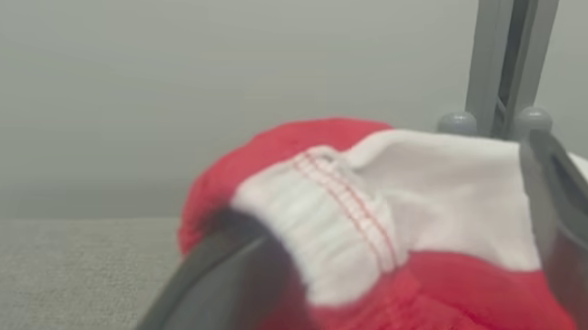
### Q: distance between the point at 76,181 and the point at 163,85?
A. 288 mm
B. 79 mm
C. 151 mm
C

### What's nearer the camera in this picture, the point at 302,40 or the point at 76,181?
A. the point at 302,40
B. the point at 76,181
A

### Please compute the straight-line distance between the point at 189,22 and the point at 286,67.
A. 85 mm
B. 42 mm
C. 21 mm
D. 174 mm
A

